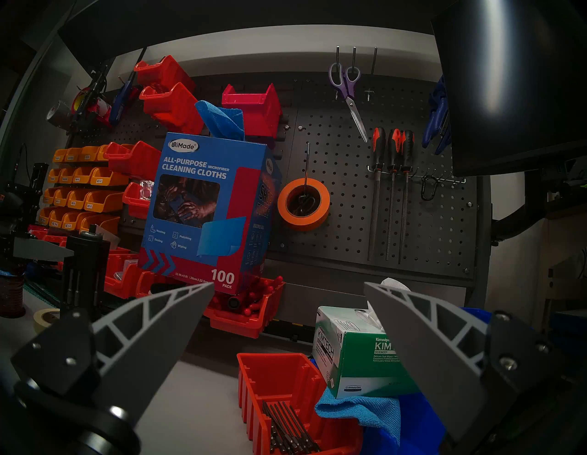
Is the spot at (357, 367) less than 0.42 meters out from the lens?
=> Yep.
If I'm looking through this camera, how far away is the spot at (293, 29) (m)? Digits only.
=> 0.740
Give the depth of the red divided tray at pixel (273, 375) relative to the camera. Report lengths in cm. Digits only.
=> 30.8
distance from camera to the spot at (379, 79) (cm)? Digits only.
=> 54.5
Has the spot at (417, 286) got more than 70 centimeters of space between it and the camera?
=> Nope.
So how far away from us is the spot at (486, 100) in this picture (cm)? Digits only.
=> 26.8
